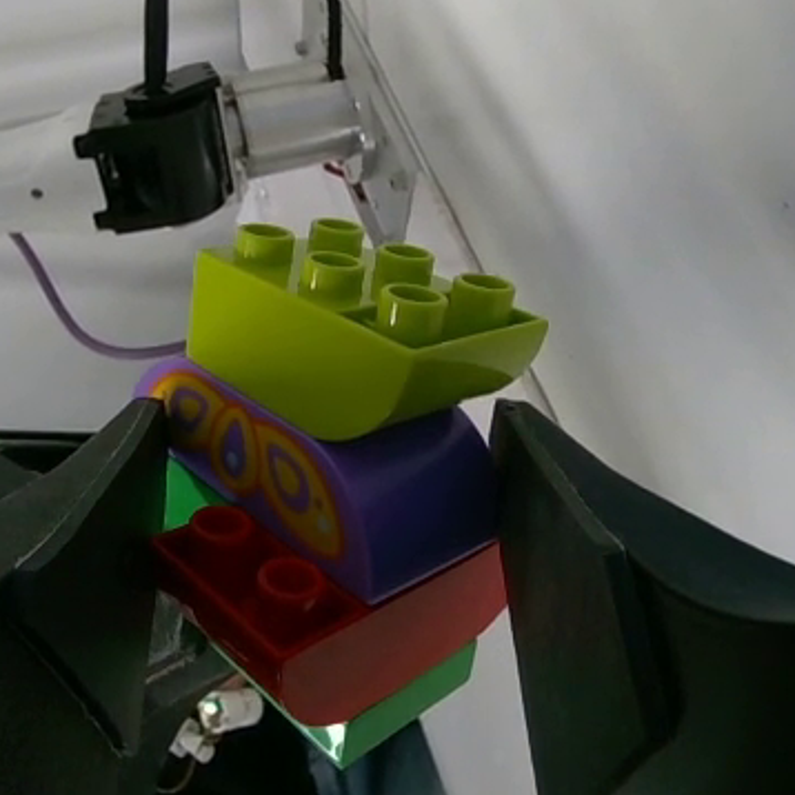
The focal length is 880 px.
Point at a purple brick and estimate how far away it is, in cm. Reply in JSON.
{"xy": [349, 487], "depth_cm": 11.7}
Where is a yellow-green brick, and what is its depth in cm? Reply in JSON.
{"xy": [367, 329], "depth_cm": 12.1}
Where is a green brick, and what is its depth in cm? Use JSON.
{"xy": [398, 700], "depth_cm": 13.1}
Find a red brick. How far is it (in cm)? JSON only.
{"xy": [336, 611], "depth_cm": 11.8}
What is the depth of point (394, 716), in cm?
13.2
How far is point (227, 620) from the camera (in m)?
0.117
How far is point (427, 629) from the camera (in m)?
0.127
